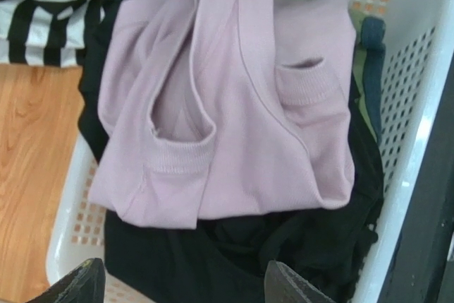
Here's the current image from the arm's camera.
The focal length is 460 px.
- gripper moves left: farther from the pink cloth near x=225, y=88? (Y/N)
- Y
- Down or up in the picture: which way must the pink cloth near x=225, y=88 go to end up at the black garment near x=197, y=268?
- down
